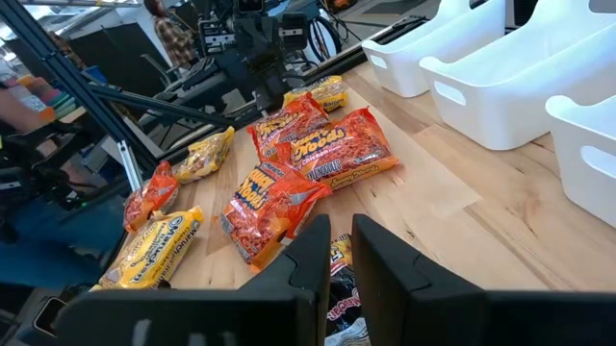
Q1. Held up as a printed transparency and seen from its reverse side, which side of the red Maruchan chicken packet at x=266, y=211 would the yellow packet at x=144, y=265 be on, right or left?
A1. right

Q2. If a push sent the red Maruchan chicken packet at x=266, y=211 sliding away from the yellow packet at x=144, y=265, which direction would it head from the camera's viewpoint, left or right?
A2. right

